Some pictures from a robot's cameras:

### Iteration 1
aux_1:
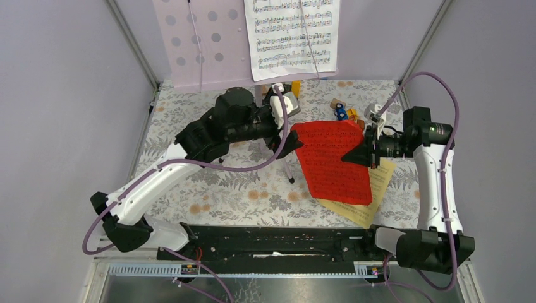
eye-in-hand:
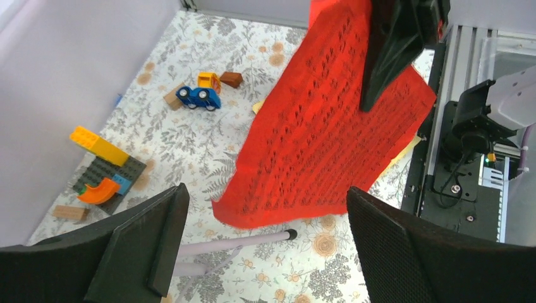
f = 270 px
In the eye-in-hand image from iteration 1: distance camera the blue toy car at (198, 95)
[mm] The camera is 594 mm from the blue toy car at (198, 95).
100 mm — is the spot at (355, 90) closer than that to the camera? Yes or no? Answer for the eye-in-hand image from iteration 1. No

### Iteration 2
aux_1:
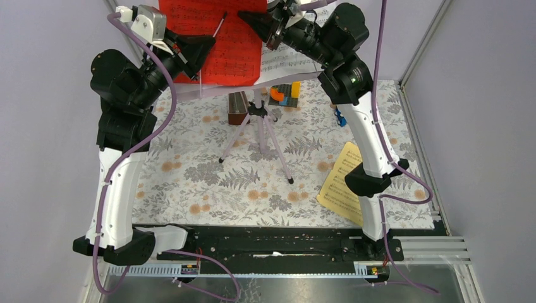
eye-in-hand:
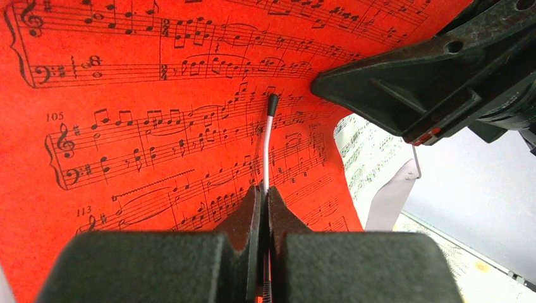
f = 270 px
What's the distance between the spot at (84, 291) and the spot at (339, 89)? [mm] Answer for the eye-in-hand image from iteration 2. 164 mm or so.
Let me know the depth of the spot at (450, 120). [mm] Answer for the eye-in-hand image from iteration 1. 530 mm or so.
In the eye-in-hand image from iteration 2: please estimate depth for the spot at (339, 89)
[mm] Roughly 170 mm from the viewpoint.
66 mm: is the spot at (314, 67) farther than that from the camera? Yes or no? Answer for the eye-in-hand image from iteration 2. Yes
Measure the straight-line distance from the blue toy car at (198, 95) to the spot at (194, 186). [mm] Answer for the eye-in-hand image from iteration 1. That's roughly 196 mm.
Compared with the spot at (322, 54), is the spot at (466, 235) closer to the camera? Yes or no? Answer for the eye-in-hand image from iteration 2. No
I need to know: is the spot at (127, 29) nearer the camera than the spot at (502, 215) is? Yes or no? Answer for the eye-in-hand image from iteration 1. No
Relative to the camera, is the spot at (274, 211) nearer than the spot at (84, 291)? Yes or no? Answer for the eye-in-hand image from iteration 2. No
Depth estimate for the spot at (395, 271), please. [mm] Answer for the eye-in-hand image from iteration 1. Roughly 91 mm from the viewpoint.
